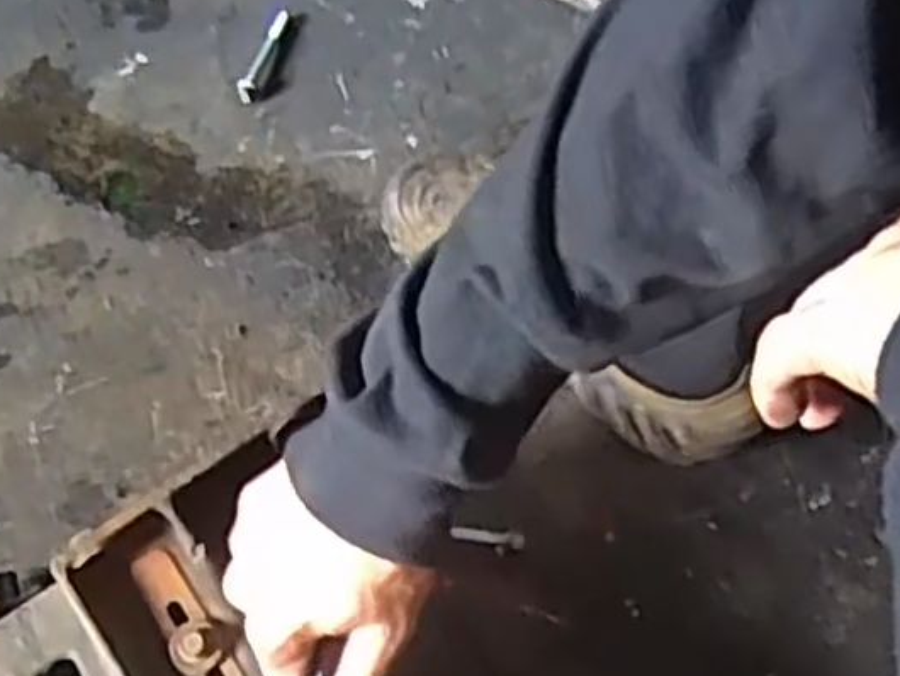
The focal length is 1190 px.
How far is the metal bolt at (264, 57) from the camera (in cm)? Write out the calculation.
Edges: (296, 13), (246, 105)
Physical size ≈ 8.5 cm
Apparent size = √((296 − 246)² + (105 − 13)²) = 105 px
Distance = focal length × physical size / apparent size = 1190 × 8.5 / 105 = 96.3 cm
